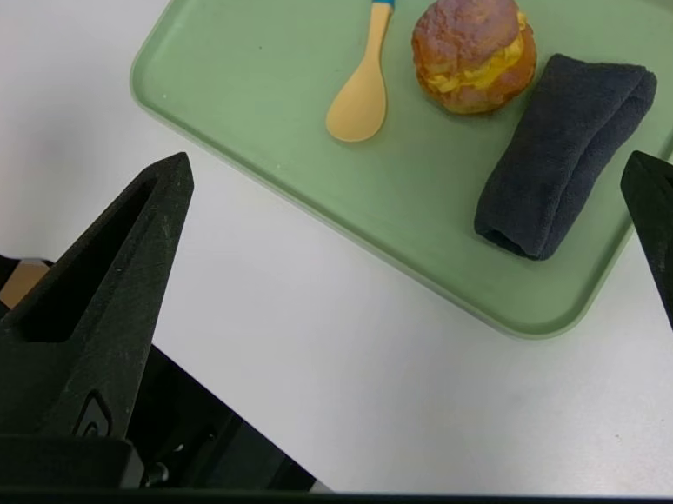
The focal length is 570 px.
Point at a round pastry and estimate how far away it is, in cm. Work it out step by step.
Location: (474, 33)
Endpoints: (414, 60), (533, 39)
Apparent size = √((533 − 414)² + (60 − 39)²) = 121 px
Real size ≈ 7.3 cm
Depth = focal length × real size / apparent size = 570 × 7.3 / 121 = 34.4 cm
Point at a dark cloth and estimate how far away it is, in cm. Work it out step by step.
Location: (589, 102)
Endpoints: (516, 128), (600, 171)
Apparent size = √((600 − 516)² + (171 − 128)²) = 94 px
Real size ≈ 5.3 cm
Depth = focal length × real size / apparent size = 570 × 5.3 / 94 = 32.1 cm
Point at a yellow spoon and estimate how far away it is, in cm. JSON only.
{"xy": [357, 109], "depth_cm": 39.7}
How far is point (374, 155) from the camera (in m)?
0.390
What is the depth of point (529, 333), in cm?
33.8
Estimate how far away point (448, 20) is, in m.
0.334
